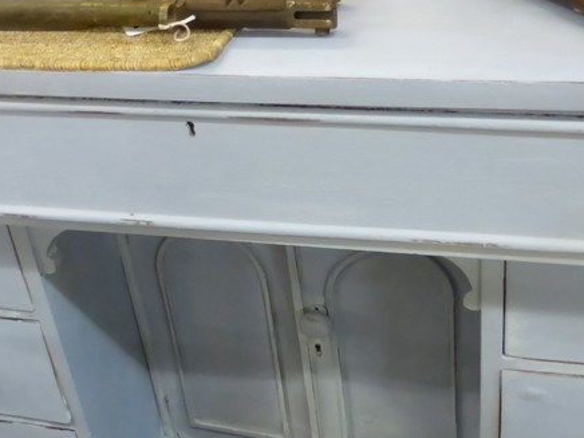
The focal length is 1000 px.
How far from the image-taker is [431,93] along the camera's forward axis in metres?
0.66

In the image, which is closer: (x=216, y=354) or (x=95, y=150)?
(x=95, y=150)

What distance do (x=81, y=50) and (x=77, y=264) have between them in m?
0.37

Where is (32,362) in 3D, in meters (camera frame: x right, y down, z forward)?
(-0.27, 0.15, 1.06)

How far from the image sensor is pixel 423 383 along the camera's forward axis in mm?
1150

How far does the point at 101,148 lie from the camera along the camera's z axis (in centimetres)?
77

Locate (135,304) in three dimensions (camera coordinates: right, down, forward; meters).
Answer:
(-0.19, 0.10, 1.21)

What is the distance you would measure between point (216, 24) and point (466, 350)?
1.73ft

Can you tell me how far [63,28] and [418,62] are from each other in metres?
0.28

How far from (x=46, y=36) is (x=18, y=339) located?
1.29 ft

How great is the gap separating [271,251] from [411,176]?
0.41 metres

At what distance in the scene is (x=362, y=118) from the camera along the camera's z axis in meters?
0.69

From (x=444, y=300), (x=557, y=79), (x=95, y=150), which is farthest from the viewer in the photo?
(x=444, y=300)

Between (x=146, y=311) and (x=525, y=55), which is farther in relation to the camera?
(x=146, y=311)

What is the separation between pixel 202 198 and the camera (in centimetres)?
77

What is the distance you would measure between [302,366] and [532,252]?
516 mm

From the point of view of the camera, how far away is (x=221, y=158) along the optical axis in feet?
2.45

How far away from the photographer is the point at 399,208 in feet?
2.39

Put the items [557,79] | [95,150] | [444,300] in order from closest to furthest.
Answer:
[557,79] < [95,150] < [444,300]

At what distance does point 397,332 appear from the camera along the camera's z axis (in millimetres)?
1120

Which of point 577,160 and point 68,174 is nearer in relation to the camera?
point 577,160

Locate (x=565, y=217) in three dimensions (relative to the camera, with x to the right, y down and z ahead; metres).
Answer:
(0.19, 0.00, 0.69)

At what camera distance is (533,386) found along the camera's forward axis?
0.87 m
